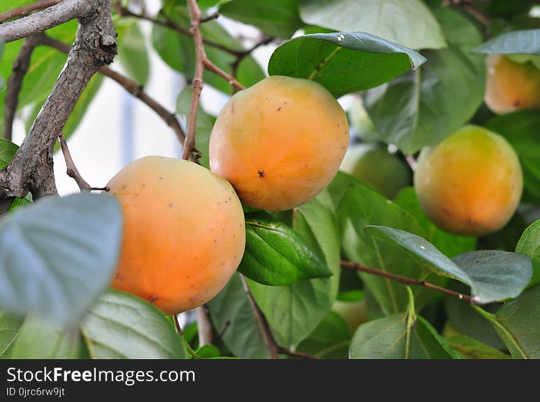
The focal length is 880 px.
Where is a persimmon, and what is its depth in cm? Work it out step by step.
Position in the image: (177, 232)
Endpoints: (165, 158), (188, 309)
Size in the image = √((188 − 165)² + (309 − 158)²) = 153 px
Physical size ≈ 7.2 cm
Depth = focal length × physical size ÷ size in the image = 880 × 7.2 ÷ 153 = 41.4 cm
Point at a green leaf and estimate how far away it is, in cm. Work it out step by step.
Position in the image: (467, 265)
Endpoints: (366, 232), (526, 285)
Size in the image = √((526 − 366)² + (285 − 232)²) = 169 px
Physical size ≈ 8.5 cm
Depth = focal length × physical size ÷ size in the image = 880 × 8.5 ÷ 169 = 44.3 cm
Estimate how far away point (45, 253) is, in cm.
33.1
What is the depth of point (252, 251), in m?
0.49
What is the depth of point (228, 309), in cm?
65.3
